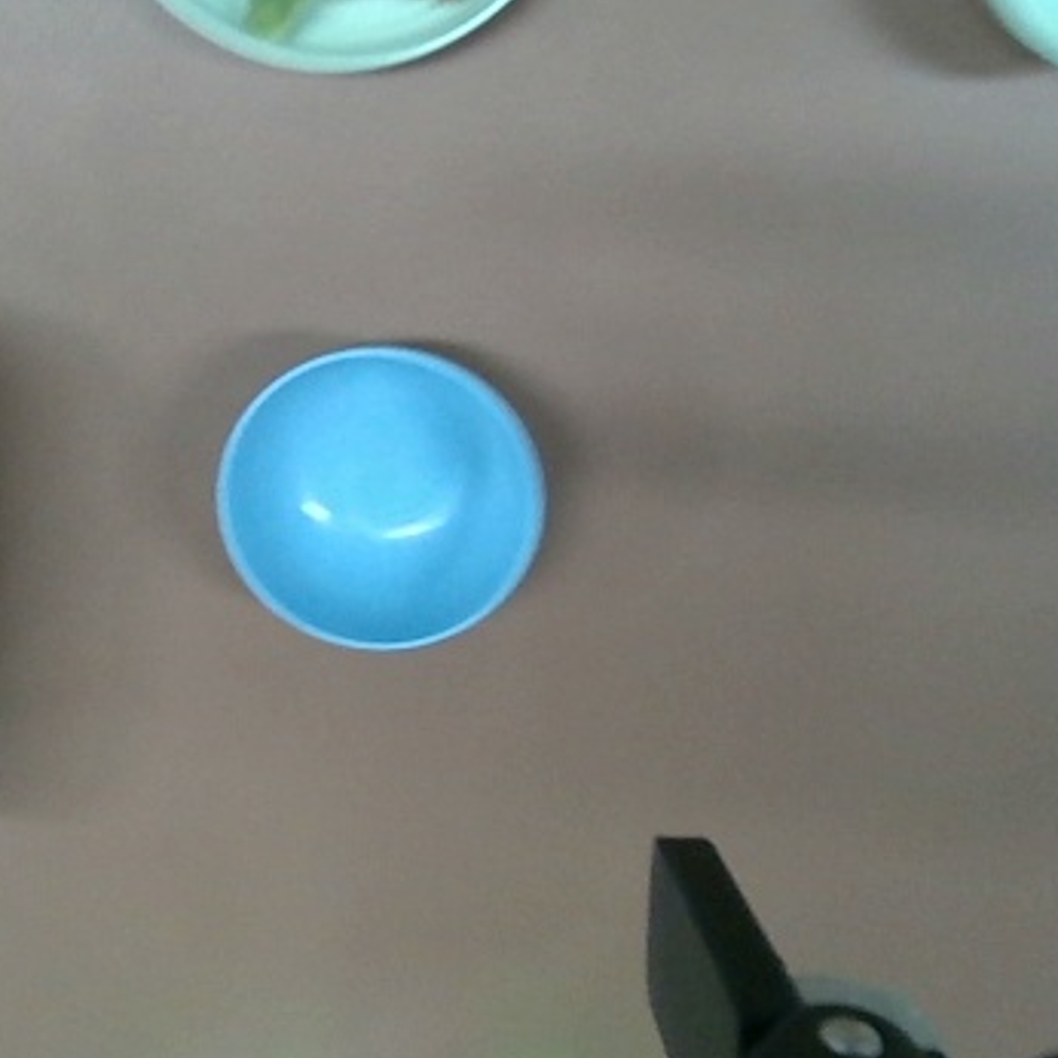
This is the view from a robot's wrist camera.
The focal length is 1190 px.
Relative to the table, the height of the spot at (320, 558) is 1.8cm.
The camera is 51.4cm above the table.
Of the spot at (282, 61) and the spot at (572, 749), the spot at (282, 61) is higher.
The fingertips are 38.1cm off the table.
